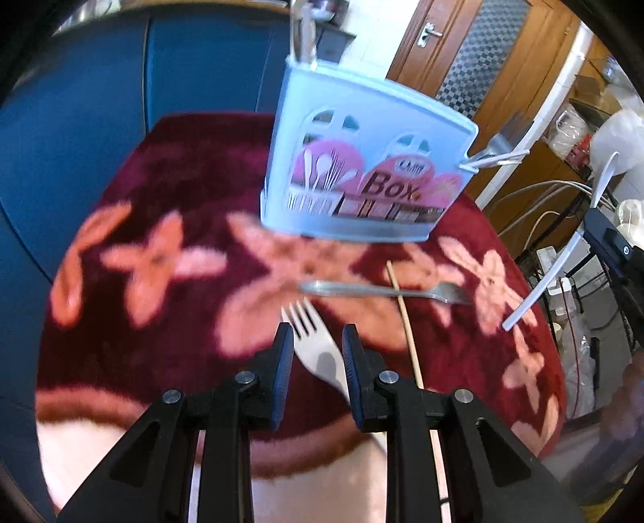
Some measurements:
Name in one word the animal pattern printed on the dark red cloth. Flowers
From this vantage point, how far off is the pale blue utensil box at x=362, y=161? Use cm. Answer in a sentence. The range from the camera to the pale blue utensil box at x=362, y=161 is 16.4 cm.
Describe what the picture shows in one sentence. A black two-fingered gripper reaches toward a table with a dark red floral cloth, where forks and a thin stick lie in front of a light blue cutlery box.
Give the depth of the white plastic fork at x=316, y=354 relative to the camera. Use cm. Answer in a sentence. The white plastic fork at x=316, y=354 sits 15.1 cm from the camera.
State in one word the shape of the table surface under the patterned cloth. Round
